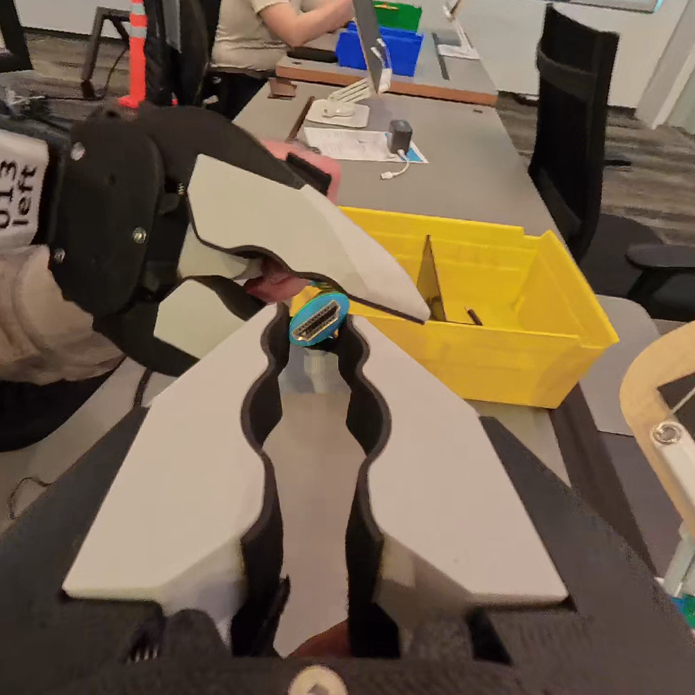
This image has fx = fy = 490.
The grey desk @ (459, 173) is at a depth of 118cm.
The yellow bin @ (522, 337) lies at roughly 44cm from the camera.
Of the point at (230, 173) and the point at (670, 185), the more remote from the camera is the point at (670, 185).
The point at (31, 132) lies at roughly 17cm from the camera.
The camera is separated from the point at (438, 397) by 10cm.
